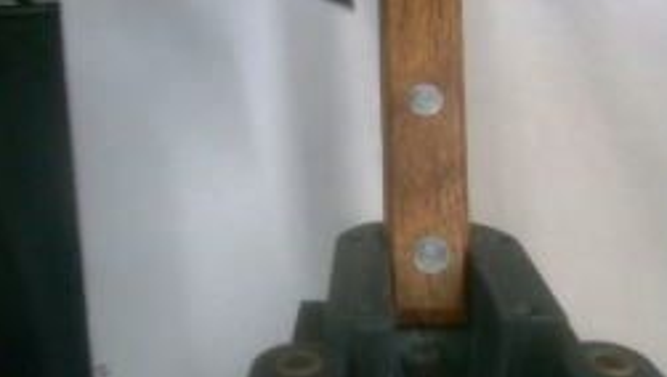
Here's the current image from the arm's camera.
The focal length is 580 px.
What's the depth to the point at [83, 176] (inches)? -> I'd say 5.8 in.
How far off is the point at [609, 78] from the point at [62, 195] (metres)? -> ~0.178 m
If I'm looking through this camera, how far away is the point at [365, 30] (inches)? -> Depth: 6.7 in.
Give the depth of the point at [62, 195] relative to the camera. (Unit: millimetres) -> Approximately 199 mm.
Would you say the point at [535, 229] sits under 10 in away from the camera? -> Yes.
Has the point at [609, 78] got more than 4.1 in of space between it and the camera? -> Yes.
